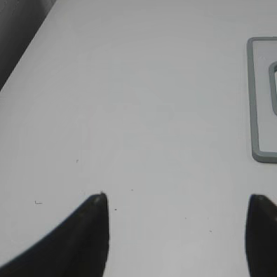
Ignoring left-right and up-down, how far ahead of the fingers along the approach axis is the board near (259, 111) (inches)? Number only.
12.6
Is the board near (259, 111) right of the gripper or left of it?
right
